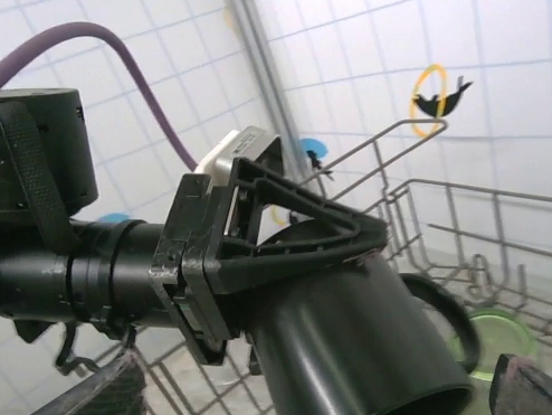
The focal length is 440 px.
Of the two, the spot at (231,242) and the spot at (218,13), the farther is the spot at (218,13).
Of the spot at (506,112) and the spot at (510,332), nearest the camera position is the spot at (510,332).
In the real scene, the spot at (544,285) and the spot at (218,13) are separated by 67 centimetres, point to point.
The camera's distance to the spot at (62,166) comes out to 21 centimetres.
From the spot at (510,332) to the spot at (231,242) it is 26 centimetres.
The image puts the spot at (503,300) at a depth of 53 centimetres.
